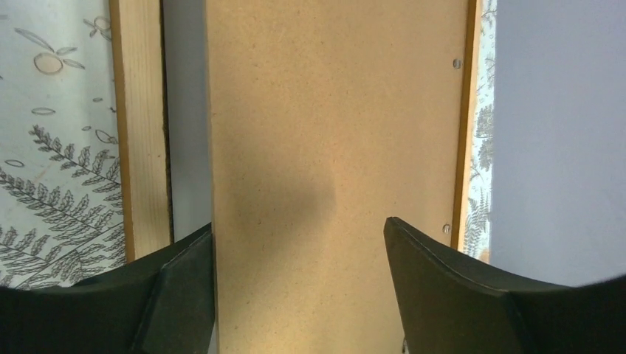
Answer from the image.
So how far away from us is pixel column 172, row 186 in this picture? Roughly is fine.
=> Roughly 6 inches.
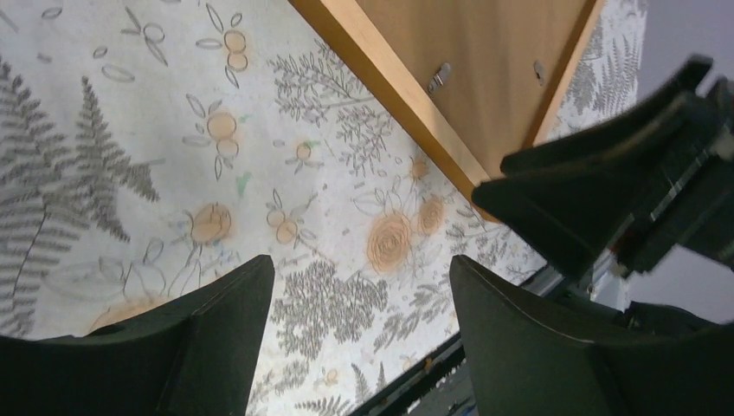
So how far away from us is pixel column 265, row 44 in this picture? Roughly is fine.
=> Roughly 7 inches.
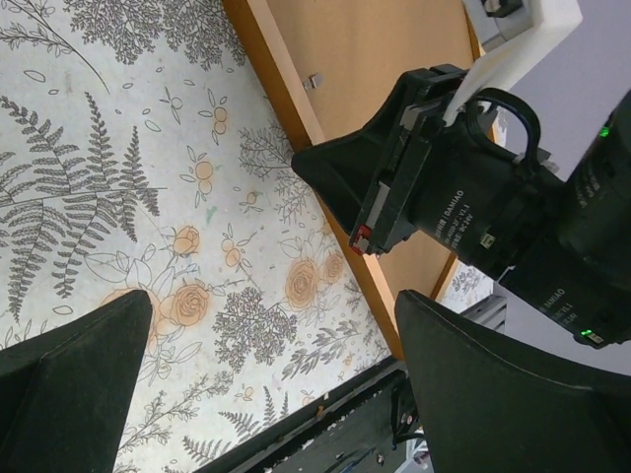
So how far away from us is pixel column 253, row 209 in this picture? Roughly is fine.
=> Roughly 11 inches.
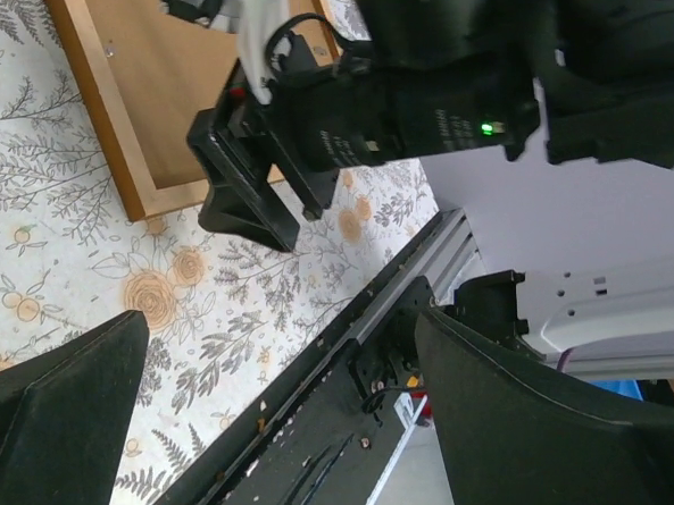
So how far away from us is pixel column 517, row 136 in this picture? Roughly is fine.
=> Roughly 9 inches.
